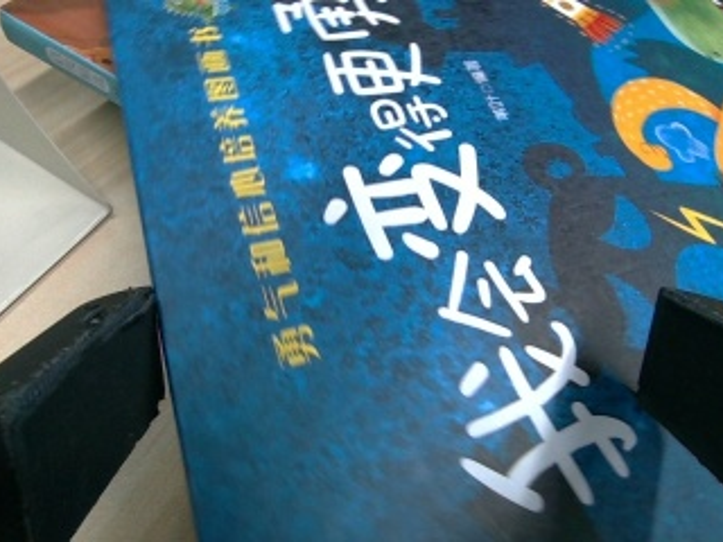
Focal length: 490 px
Which sits further from the lens, the point at (x=534, y=102) or the point at (x=593, y=274)? Use a full sentence.
Answer: Depth comparison of the point at (x=593, y=274) and the point at (x=534, y=102): the farther is the point at (x=534, y=102).
Which sits further from the lens, the point at (x=50, y=114) or the point at (x=448, y=118)? Use a full sentence.
Answer: Depth comparison of the point at (x=448, y=118) and the point at (x=50, y=114): the farther is the point at (x=50, y=114).
how far away is the point at (x=166, y=287) from the camera in this shot
Give it in inches. Use a full sentence.
Answer: From where the picture was taken, the point at (x=166, y=287) is about 3.3 in away.
Could you estimate how far the point at (x=509, y=373) is from the camera (inches)? Use a full sentence.
Answer: The z-distance from the camera to the point at (x=509, y=373) is 3.4 in.
What's the range from the camera to the point at (x=355, y=165) (inches)? Use a full sentence.
Answer: Relative to the camera, the point at (x=355, y=165) sits at a depth of 4.1 in.
